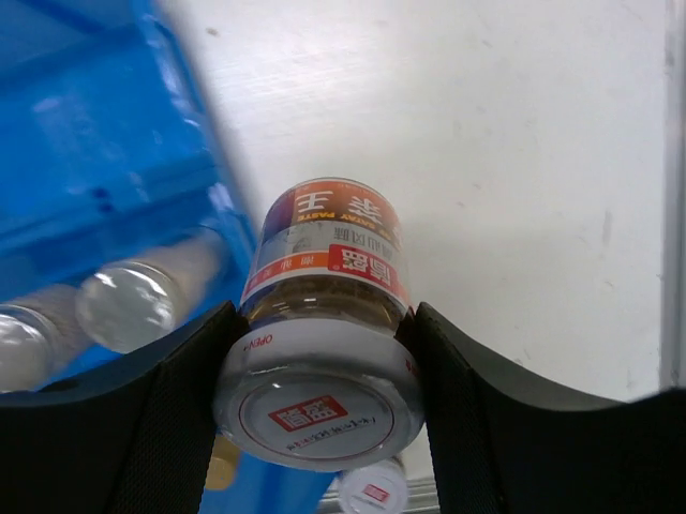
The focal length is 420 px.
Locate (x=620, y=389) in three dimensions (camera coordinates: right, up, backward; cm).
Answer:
(29.2, -13.3, -43.8)

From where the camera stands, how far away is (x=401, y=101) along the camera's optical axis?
37.0 centimetres

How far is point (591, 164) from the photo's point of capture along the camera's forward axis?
0.38 metres

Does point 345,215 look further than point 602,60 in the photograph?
No

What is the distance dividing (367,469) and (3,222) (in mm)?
403

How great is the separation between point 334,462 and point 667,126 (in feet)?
1.40

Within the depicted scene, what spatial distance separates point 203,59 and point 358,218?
11.93 inches

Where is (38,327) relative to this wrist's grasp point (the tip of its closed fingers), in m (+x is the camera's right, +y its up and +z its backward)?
(-0.189, -0.024, -0.116)

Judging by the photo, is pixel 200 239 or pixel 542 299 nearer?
pixel 200 239

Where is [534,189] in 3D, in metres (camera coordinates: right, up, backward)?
(0.178, 0.069, -0.388)

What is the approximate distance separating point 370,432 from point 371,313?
0.104 feet

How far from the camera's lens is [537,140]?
37.8 cm

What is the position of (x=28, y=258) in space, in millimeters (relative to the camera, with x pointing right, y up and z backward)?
(-306, 5, -403)

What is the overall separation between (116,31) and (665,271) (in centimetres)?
54.8

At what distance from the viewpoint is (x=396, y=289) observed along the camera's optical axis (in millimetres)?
127

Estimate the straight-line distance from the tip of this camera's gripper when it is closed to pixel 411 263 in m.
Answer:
0.27

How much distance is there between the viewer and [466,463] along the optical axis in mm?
85

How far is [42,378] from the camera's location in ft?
0.89

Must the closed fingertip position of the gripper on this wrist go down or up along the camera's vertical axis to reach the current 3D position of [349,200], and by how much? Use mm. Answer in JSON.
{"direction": "up", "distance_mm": 39}

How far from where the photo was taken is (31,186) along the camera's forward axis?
38.7cm

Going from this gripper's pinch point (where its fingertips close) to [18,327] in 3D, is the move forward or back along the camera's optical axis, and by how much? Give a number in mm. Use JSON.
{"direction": "forward", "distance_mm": 111}

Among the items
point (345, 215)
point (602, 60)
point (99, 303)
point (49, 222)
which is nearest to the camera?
point (345, 215)

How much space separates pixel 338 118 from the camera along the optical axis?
14.74 inches

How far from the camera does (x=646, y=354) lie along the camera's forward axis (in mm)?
428

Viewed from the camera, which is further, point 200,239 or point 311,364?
point 200,239

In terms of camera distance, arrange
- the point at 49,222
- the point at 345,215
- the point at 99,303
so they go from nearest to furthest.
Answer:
the point at 345,215 → the point at 99,303 → the point at 49,222

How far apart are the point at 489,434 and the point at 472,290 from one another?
35.6 centimetres
